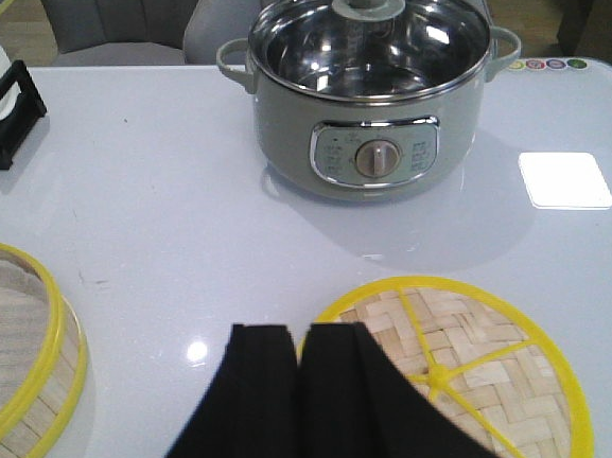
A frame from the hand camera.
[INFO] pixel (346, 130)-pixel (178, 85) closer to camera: pixel (346, 130)
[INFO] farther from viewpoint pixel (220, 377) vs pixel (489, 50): pixel (489, 50)
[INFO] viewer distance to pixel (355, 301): 45.5 cm
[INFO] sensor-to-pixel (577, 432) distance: 37.9 cm
